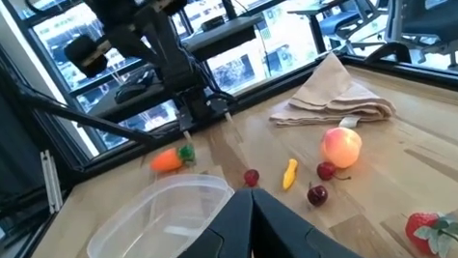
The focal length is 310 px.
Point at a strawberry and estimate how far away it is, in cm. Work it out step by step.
Position in the image: (433, 229)
Endpoints: (431, 256), (443, 216)
Size in pixels = sqrt((443 - 431)^2 + (256 - 216)^2) = 42 px
Real size: about 3.3 cm
Depth = focal length * real size / size in pixels = 310 * 3.3 / 42 = 24.4 cm
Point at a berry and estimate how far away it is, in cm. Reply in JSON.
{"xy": [251, 176], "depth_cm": 44.4}
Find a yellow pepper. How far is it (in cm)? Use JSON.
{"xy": [291, 169], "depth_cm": 42.7}
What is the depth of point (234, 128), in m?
0.660
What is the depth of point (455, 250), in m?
0.246
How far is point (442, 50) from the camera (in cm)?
190.8
